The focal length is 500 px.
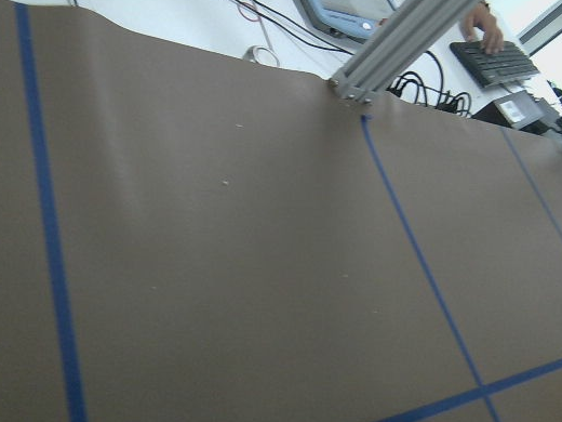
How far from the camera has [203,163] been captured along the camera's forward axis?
0.457m

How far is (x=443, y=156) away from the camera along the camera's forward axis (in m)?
0.736

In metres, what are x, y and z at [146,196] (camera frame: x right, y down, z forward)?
(-0.109, -0.012, 0.403)

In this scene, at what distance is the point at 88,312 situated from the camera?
33.2 centimetres

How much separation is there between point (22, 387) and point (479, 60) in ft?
4.077

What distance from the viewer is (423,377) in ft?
1.595

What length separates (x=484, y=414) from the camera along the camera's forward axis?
20.08 inches

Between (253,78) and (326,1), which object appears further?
(326,1)

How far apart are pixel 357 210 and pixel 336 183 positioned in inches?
1.47

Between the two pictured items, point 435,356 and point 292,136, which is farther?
point 292,136

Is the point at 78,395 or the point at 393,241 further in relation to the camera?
the point at 393,241

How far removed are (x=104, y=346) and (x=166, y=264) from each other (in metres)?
0.080

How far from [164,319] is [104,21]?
289 millimetres

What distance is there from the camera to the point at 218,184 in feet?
1.494

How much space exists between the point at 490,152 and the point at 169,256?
0.635 metres

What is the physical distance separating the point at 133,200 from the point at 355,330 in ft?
0.758

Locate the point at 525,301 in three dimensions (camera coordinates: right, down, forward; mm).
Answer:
(318, 118, 665)

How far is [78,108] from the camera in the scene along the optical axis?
0.406 meters

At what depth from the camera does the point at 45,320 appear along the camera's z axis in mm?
314

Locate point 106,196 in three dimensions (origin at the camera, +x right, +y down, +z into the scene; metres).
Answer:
(-0.134, -0.011, 0.382)

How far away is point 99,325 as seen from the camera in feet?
1.090

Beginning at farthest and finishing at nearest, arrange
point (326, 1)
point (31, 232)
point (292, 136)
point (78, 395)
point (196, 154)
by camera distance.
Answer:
point (326, 1), point (292, 136), point (196, 154), point (31, 232), point (78, 395)

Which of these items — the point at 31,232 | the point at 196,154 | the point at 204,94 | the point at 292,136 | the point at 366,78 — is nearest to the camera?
the point at 31,232
